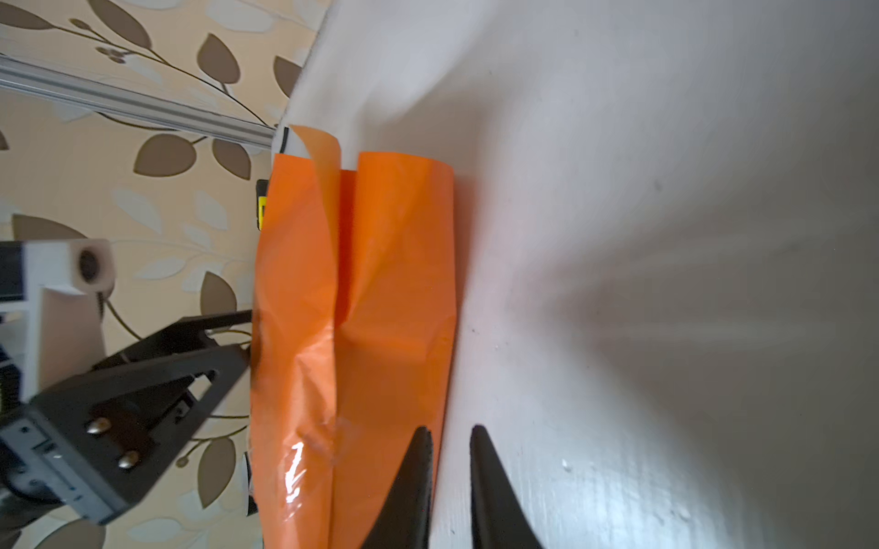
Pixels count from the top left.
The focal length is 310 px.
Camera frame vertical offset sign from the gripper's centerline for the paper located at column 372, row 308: up
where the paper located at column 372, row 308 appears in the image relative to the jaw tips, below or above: above
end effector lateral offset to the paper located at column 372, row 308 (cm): left by 3
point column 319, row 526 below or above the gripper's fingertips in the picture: below
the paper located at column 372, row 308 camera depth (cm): 13
